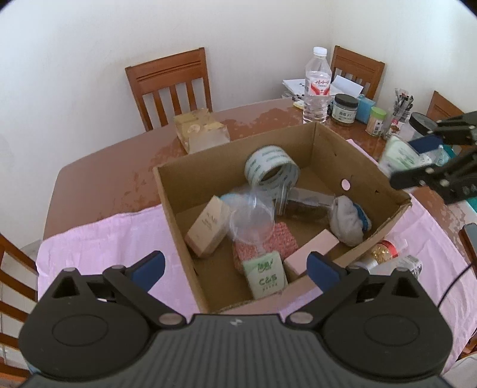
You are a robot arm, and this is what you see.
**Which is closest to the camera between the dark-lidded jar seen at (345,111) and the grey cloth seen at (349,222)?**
the grey cloth

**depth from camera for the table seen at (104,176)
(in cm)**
45 cm, roughly.

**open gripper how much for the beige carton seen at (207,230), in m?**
That'd be about 0.05 m.

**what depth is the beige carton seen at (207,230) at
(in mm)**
Depth: 298 mm.

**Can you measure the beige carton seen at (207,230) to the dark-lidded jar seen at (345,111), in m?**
The distance is about 0.50 m.

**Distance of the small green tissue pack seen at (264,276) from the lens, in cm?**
It's 25 cm away.

